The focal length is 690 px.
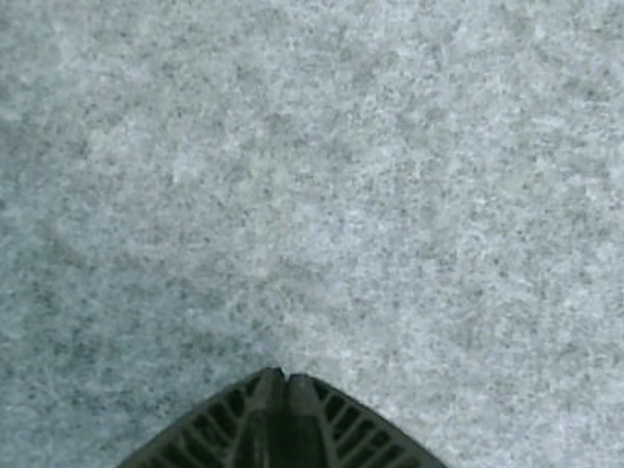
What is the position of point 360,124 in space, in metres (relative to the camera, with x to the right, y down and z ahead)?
(0.010, -0.023, 0.145)

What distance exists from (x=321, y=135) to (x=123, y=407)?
0.07 meters

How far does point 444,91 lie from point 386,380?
0.06 m

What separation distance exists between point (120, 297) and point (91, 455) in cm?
3.0

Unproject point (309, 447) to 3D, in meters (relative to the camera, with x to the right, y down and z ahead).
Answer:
(0.000, 0.034, 0.108)

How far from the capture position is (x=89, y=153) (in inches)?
5.61

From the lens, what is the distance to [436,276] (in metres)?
0.14

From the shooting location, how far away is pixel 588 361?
13.8 cm

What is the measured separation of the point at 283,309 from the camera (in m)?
0.14

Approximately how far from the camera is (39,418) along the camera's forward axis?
134mm

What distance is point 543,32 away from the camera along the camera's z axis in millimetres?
150

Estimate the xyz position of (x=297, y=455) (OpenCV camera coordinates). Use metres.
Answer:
(-0.002, 0.036, 0.111)

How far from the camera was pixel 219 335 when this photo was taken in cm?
13.7

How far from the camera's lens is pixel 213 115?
14.5cm

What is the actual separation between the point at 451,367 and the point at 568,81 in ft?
0.22

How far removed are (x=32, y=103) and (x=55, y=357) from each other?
0.166ft

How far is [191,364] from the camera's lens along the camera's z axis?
13.6cm
